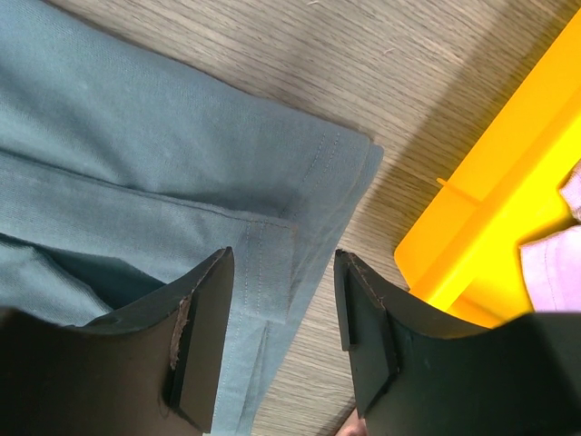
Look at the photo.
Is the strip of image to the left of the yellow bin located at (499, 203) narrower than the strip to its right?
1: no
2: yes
1
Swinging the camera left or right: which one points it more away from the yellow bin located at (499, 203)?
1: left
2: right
1
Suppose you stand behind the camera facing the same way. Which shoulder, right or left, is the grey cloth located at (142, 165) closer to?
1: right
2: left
2
